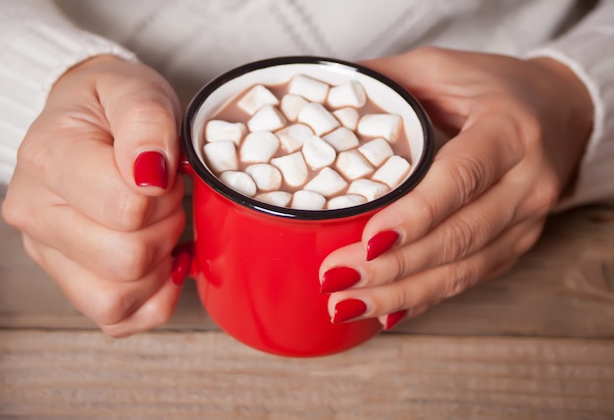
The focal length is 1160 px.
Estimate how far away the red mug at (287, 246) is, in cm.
41.2
